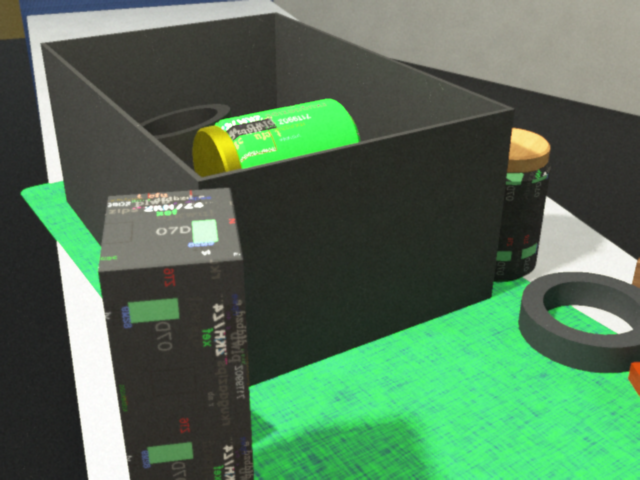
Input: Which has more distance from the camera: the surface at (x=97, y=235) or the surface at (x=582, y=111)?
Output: the surface at (x=582, y=111)
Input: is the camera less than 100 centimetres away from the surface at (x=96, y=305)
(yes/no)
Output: yes
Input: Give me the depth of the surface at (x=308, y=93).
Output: 86.4 centimetres
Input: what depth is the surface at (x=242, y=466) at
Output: 39.5 centimetres
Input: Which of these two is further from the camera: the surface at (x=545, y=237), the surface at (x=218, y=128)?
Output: the surface at (x=545, y=237)
